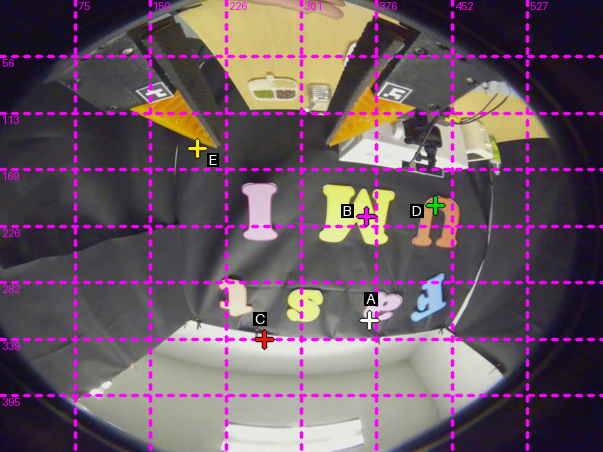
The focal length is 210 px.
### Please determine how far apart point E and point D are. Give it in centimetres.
I get 123.7 cm.

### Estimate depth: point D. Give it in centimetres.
The camera is 86.8 cm from point D.

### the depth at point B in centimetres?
I'd estimate 90.7 cm.

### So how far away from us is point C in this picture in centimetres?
112.6 cm from the camera.

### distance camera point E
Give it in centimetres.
The depth is 82.3 cm.

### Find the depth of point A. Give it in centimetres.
It's about 101.9 cm away.

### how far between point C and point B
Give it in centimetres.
approx 106.6 cm

